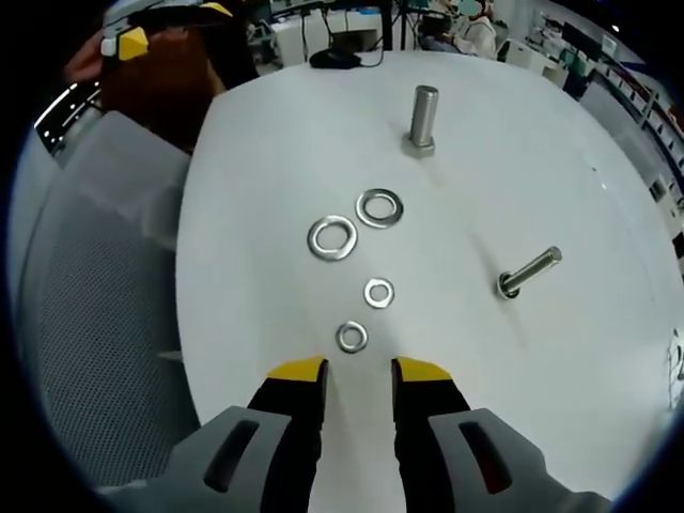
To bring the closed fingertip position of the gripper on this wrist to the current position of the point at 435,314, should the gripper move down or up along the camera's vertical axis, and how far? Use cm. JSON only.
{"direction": "up", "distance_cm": 2.7}

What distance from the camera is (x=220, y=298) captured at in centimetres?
15.0

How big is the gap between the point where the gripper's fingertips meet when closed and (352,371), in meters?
0.006

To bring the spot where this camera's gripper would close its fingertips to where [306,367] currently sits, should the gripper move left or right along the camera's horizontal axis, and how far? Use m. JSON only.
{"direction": "left", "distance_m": 0.024}

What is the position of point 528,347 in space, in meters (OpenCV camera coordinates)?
(0.126, 0.062, 0.115)

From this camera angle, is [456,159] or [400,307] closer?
[400,307]

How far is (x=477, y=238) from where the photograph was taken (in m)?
0.15

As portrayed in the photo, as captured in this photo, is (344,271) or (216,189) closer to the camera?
(344,271)

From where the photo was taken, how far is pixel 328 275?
0.15 m

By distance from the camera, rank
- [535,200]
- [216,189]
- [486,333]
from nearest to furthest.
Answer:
1. [486,333]
2. [535,200]
3. [216,189]

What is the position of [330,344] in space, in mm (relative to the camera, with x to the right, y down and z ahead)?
(-12, 52, 132)

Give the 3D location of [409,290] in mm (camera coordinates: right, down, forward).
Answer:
(38, 19, 142)

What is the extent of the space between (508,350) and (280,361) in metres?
0.15

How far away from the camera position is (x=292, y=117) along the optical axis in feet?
0.79

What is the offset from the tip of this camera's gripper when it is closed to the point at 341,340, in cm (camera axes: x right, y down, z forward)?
(-0.9, -1.3, 0.7)

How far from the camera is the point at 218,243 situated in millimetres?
171

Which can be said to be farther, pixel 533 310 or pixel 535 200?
pixel 535 200

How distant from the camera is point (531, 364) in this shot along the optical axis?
0.11 m

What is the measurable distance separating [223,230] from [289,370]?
0.468 ft

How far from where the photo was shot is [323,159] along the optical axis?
198 millimetres

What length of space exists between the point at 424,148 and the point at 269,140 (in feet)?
0.55

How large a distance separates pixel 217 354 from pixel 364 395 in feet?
0.35

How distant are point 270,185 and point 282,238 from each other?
0.202 ft

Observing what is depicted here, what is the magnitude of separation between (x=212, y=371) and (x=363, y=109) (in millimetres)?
308

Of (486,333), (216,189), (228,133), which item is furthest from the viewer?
(228,133)

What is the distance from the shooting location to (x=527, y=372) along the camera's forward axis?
108mm

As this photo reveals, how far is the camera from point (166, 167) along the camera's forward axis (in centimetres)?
21.2
